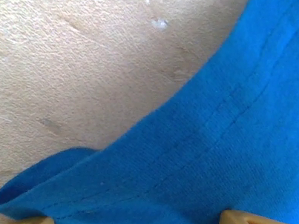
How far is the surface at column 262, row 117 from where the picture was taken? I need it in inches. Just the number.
3.8
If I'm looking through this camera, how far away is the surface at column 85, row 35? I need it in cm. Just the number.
7.8
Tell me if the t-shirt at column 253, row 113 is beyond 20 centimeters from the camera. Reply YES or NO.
NO.
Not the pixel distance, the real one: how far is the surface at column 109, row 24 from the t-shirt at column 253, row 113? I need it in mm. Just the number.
53
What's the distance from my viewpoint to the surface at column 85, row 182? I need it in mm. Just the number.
84
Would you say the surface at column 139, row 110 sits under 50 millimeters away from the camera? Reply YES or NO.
NO.
